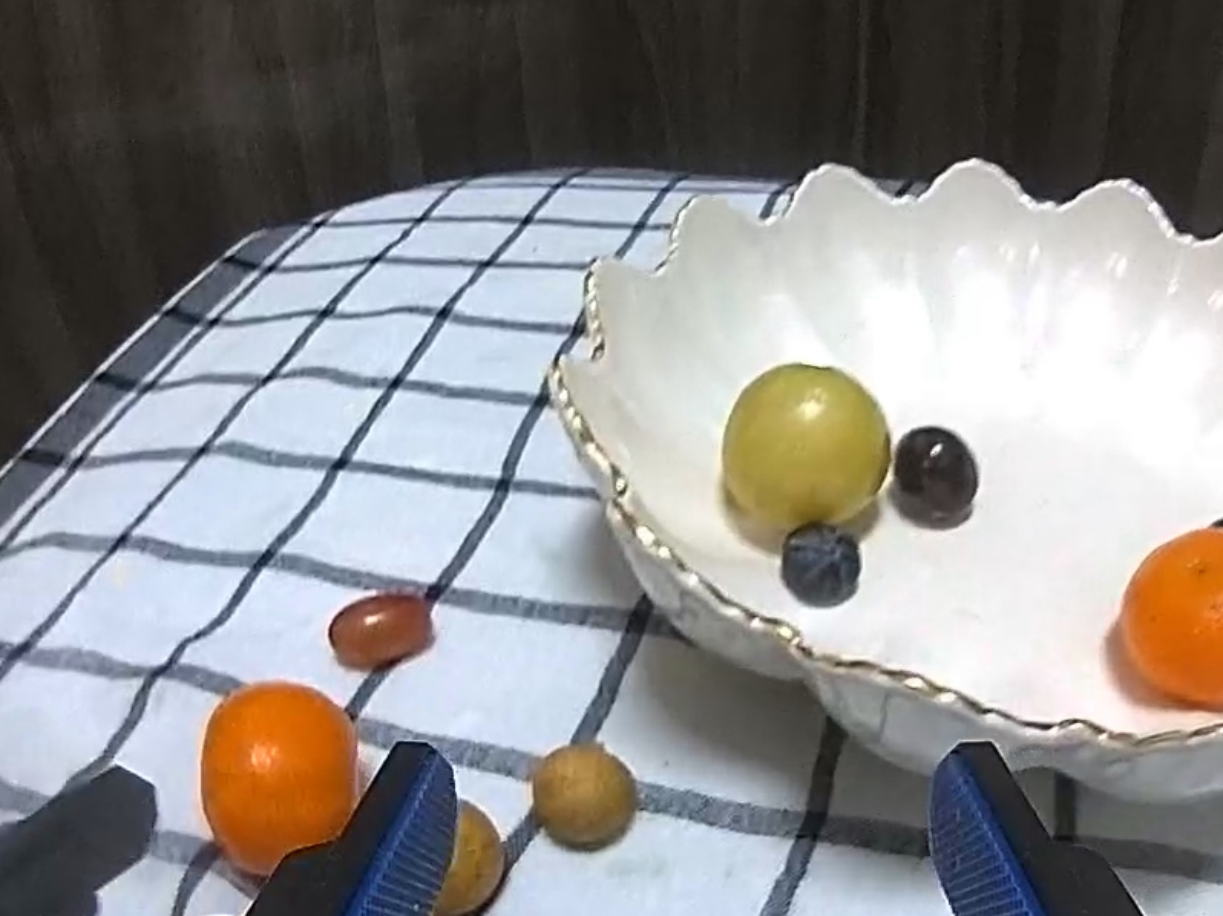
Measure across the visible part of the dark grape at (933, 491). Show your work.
Real span: about 3.0 cm
Edge pixels: (929, 529), (941, 428)
Apparent span = sqrt((941 - 929)^2 + (529 - 428)^2) = 102 px
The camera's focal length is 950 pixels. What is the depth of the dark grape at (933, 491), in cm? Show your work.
Distance = focal length * real span / apparent span = 950 * 3.0 / 102 = 27.9 cm
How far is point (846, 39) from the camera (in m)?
0.767
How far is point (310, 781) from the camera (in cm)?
17.9
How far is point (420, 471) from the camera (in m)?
0.315
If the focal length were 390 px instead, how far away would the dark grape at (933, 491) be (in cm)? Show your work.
Distance = focal length * real span / apparent span = 390 * 3.0 / 102 = 11.5 cm
